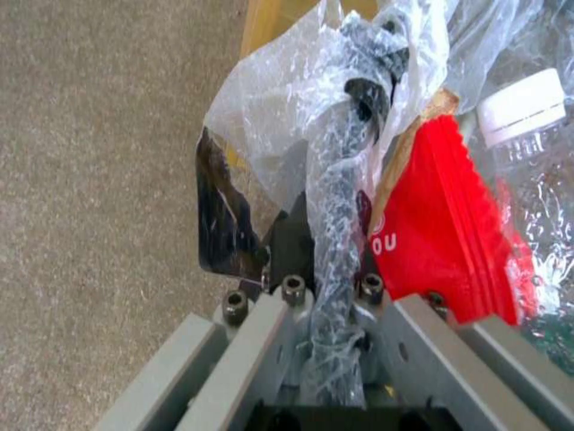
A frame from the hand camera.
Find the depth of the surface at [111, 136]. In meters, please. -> Estimated at 0.338 m.
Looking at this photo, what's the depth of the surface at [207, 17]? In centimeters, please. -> About 41.4 cm from the camera.
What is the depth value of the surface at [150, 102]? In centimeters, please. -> Its depth is about 36.2 cm.
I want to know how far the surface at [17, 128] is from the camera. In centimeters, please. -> Close to 30.9 cm.
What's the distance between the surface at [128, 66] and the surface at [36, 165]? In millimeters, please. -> ~134 mm
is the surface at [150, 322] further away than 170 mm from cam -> Yes.
